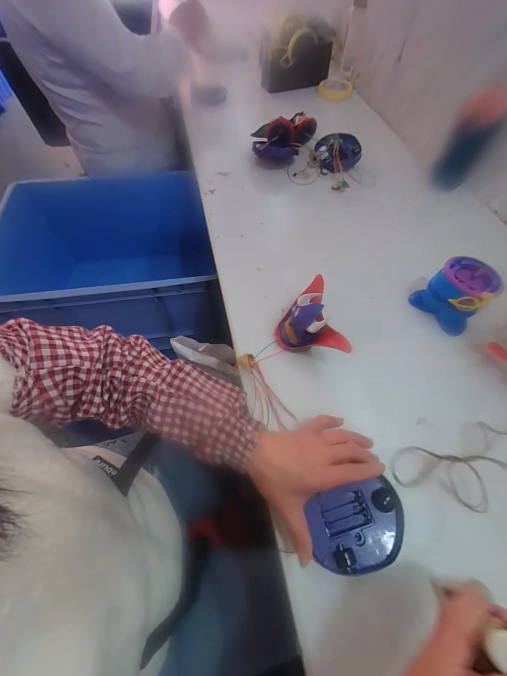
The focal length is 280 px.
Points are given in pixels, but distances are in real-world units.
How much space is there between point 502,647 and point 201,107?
1182 millimetres

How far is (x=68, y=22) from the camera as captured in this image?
55.0 centimetres

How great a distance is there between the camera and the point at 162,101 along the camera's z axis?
27.93 inches

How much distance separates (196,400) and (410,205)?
0.661 meters

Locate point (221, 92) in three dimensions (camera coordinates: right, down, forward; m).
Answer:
(-0.090, -0.694, 0.805)

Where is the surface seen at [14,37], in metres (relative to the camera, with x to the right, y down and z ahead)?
(-0.501, -0.629, 0.598)

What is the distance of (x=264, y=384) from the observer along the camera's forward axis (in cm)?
41.0

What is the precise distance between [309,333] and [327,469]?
6.85 inches

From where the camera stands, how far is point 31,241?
0.878m

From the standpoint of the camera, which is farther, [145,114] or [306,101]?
[306,101]

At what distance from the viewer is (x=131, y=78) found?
64.9 cm

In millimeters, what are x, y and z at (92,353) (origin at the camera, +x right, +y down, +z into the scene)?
(-162, 16, 285)

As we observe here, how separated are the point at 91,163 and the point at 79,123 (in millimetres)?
131

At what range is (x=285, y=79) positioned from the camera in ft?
2.897

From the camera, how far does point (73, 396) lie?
281mm

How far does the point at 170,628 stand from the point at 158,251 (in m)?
0.935

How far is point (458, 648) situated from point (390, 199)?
73.5cm

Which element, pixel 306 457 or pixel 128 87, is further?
pixel 128 87

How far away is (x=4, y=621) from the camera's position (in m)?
0.165

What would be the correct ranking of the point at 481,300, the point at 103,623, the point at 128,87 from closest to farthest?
the point at 103,623 < the point at 481,300 < the point at 128,87

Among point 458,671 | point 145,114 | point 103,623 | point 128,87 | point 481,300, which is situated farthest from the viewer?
point 145,114

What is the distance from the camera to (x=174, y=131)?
30.94 inches

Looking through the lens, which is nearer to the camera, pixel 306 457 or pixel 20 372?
pixel 20 372
